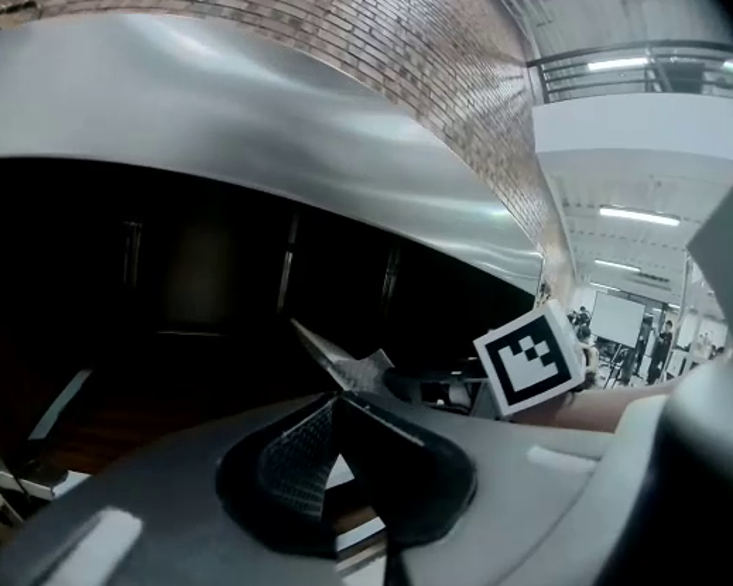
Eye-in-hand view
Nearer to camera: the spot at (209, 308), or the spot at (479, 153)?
the spot at (209, 308)
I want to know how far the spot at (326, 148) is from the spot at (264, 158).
approx. 29 mm
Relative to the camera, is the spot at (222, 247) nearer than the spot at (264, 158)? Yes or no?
no
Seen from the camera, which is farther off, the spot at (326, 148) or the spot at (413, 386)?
the spot at (413, 386)
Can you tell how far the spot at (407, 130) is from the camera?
approx. 107 mm
